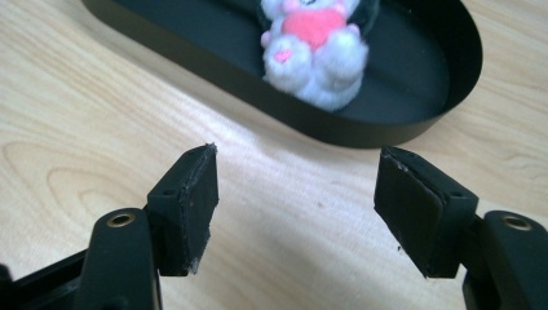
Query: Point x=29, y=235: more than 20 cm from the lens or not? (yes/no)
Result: no
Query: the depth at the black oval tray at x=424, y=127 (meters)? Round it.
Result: Its depth is about 0.16 m.
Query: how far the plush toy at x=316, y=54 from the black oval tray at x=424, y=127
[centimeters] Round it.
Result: Close to 7 cm.
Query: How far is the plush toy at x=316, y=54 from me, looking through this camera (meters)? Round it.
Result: I'd estimate 0.13 m.
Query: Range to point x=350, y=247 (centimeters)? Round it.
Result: Approximately 14 cm.
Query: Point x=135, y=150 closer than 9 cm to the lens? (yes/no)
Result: no
